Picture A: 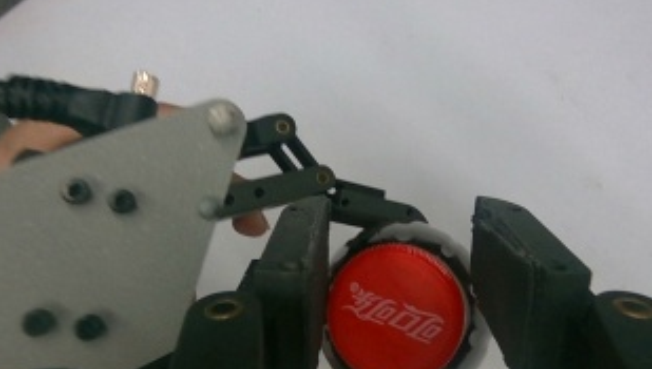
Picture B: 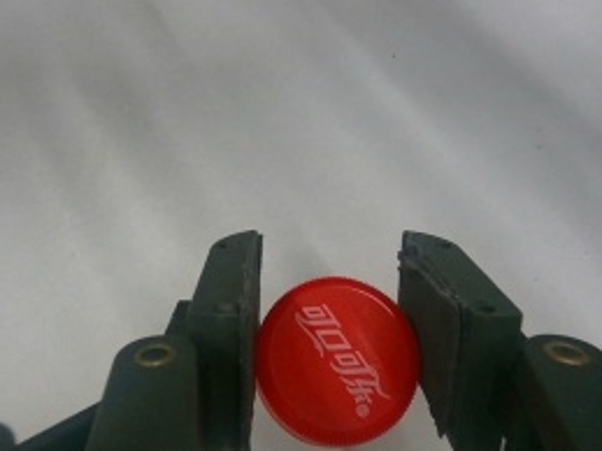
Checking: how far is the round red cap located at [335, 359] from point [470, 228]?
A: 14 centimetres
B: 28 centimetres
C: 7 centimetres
C
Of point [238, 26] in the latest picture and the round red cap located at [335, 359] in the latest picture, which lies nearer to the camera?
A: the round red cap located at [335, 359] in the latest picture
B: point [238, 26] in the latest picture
A
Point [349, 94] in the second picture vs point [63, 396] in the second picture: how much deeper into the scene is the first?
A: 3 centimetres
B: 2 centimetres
A
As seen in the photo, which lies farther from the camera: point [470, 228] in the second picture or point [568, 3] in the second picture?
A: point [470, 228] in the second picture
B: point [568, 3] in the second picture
B
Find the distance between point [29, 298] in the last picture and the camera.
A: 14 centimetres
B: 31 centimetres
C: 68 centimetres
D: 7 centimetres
A
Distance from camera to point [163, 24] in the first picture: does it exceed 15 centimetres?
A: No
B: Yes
B
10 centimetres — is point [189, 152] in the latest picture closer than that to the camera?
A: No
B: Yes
A
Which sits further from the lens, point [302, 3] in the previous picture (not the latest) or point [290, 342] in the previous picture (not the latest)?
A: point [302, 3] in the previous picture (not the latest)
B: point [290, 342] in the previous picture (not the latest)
A
